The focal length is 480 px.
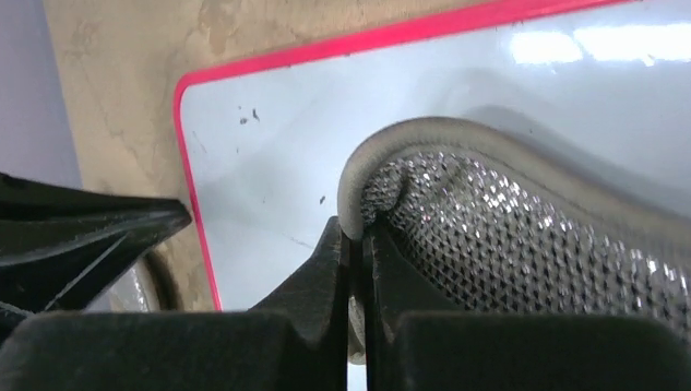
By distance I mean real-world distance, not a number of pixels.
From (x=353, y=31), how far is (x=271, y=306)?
0.095 m

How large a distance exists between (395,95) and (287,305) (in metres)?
0.079

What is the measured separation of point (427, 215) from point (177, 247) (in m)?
0.218

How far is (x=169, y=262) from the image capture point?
322mm

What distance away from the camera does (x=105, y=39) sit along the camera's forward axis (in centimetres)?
30.5

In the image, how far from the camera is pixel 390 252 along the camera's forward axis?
10.9cm

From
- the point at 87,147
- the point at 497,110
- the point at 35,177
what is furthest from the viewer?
the point at 35,177

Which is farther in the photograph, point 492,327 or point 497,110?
point 497,110

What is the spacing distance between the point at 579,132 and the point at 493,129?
19 mm

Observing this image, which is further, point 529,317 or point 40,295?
point 40,295

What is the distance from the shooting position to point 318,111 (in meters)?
0.165

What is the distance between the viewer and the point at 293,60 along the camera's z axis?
6.65 inches

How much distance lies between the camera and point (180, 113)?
0.807 feet

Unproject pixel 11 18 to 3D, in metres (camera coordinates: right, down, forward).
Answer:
(-0.281, -0.149, 0.400)

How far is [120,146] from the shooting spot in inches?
13.19

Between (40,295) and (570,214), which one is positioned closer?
(570,214)

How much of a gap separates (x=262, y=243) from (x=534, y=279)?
133mm

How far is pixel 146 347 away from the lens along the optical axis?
0.033 metres

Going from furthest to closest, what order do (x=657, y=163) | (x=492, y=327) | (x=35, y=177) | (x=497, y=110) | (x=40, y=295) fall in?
(x=35, y=177)
(x=40, y=295)
(x=497, y=110)
(x=657, y=163)
(x=492, y=327)

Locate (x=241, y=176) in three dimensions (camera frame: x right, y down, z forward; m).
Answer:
(-0.047, -0.009, 0.217)

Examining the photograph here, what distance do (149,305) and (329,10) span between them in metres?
0.253

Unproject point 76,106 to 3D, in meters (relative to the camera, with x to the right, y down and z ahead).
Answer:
(-0.219, -0.073, 0.390)

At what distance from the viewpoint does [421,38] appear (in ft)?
0.413
